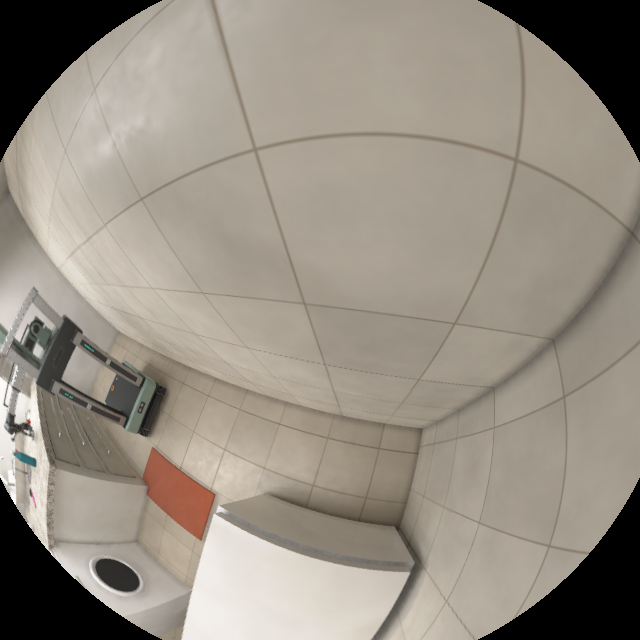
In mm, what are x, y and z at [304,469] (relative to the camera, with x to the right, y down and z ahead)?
(-87, 836, 999)

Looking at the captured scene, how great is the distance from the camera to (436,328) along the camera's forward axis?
0.314 m

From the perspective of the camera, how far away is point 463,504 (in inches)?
13.35

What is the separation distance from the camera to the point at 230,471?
1.018 metres

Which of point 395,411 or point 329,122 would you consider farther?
point 395,411

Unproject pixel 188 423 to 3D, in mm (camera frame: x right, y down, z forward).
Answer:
(-955, 752, 1233)

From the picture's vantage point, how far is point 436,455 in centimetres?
68.9

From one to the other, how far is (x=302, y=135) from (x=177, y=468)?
1779mm

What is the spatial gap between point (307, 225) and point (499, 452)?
1.971 feet

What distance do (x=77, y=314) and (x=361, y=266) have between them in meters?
3.114

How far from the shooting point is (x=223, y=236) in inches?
10.93

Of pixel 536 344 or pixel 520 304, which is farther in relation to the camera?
pixel 536 344

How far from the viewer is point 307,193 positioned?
0.648 ft

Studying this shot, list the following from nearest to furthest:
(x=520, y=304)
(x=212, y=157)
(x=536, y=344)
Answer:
1. (x=212, y=157)
2. (x=520, y=304)
3. (x=536, y=344)

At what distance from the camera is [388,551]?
0.432 m

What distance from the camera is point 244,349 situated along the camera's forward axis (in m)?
0.657

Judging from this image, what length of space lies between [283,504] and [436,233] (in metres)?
1.281

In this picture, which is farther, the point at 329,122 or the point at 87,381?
the point at 87,381

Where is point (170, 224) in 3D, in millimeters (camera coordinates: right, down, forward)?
(-252, -161, 276)

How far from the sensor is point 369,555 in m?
0.404

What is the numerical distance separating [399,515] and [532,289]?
1227mm

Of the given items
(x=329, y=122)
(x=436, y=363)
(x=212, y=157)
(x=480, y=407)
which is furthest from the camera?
(x=480, y=407)

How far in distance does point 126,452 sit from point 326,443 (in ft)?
5.928
